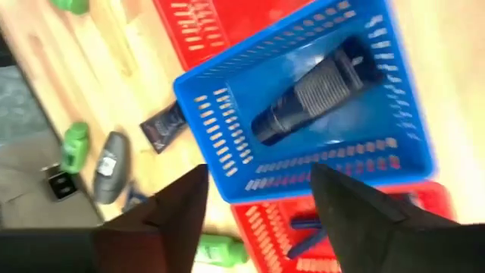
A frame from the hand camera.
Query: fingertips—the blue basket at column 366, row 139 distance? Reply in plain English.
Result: Straight-line range from the fingertips to the blue basket at column 366, row 139: 12.4 cm.
